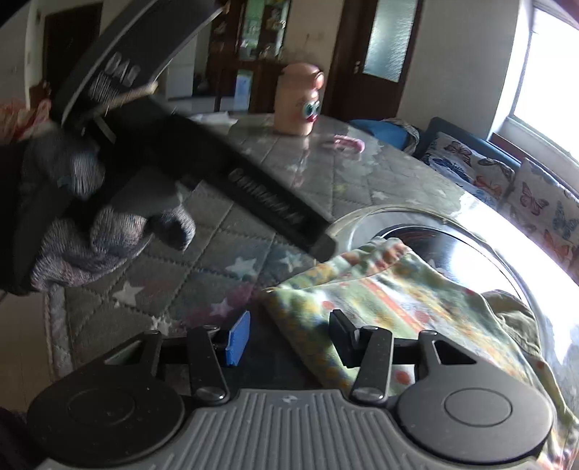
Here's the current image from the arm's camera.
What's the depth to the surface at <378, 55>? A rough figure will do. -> 2052 millimetres.
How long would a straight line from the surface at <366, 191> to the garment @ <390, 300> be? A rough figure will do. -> 213 millimetres.
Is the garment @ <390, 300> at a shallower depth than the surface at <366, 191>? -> Yep.
